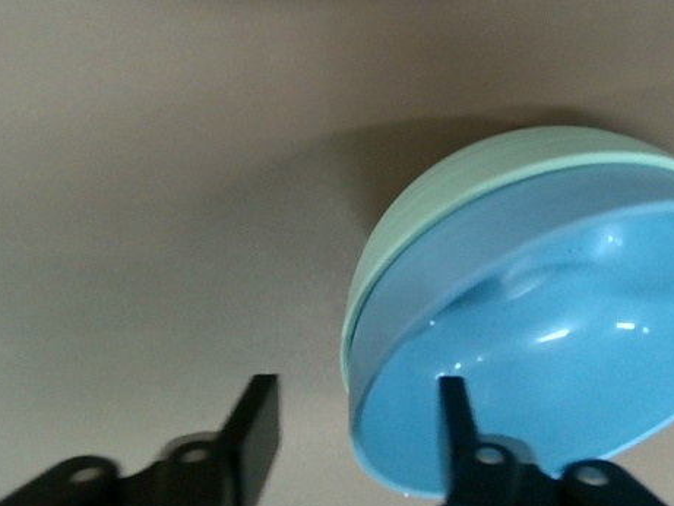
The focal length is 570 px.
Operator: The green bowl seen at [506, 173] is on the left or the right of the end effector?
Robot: right
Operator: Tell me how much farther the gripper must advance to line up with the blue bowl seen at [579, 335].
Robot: ~54 mm
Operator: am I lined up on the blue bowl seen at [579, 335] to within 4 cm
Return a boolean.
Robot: false
